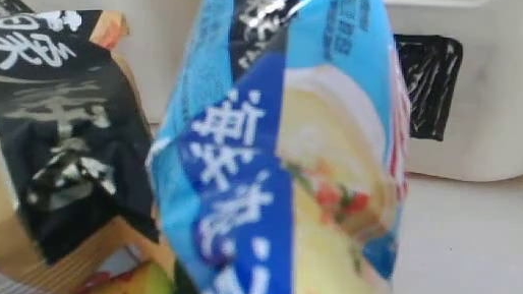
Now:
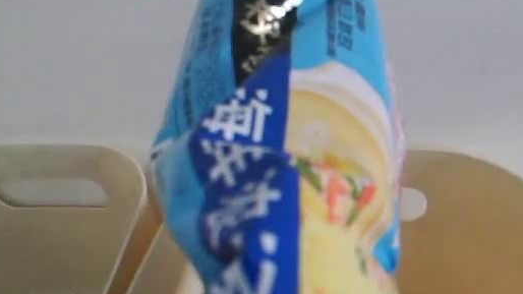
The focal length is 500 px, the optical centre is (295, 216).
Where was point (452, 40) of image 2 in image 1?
out of view
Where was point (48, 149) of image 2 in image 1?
out of view
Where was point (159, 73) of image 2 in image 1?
out of view
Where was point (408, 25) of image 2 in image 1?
out of view
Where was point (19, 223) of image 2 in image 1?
out of view
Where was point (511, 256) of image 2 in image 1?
out of view
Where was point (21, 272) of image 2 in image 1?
out of view
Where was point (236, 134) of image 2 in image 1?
moved
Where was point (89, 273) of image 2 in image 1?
out of view
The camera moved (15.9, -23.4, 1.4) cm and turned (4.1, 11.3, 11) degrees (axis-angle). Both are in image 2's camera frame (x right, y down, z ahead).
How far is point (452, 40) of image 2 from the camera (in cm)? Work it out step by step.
In image 1: out of view, so can't triangulate
Depth ≈ 22.8 cm
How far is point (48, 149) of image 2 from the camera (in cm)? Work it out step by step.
In image 1: out of view, so can't triangulate
Depth ≈ 30.3 cm
